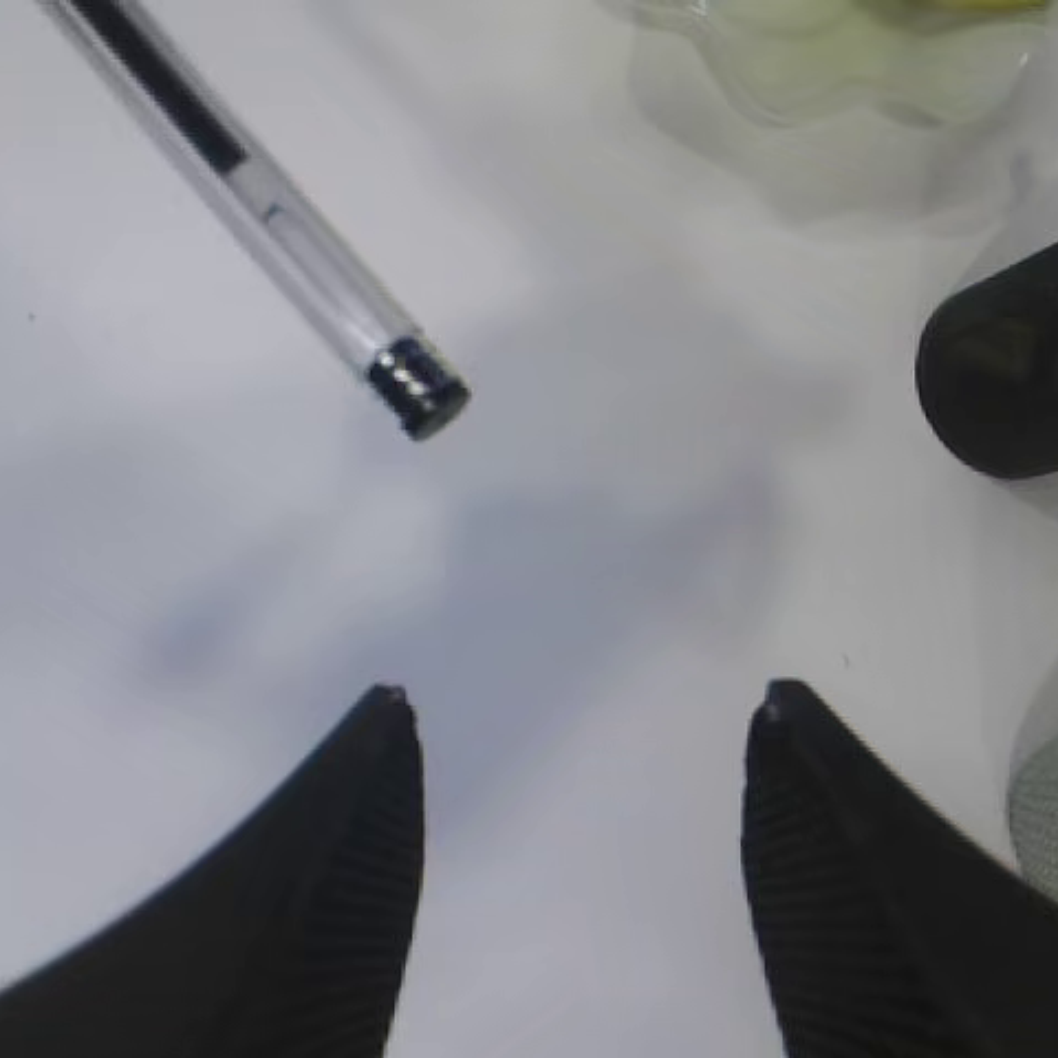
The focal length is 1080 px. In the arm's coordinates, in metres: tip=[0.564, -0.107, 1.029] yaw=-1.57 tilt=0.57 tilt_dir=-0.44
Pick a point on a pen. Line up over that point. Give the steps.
Pen: at (217, 153)
Where the gripper would land: (371, 622)
Offset right in the image ≈ -0.040 m
Offset up in the image ≈ 0.061 m
Image right, in the arm's axes = (cos(yaw), sin(yaw)) = (cos(-1.57), sin(-1.57)) = (0.001, -1.000)
Image up, in the arm's axes = (-sin(yaw), cos(yaw)) = (1.000, 0.001)
Move = offset right * image right + offset up * image up = -0.040 * (0.001, -1.000) + 0.061 * (1.000, 0.001) = (0.061, 0.040) m
Goal = tip + move = (0.564, -0.107) + (0.061, 0.040) = (0.625, -0.067) m
Distance to move = sqrt(0.061^2 + 0.040^2) = 0.073 m
Lined up to begin with (within 0.02 m)? 0.073 >= 0.02, so no
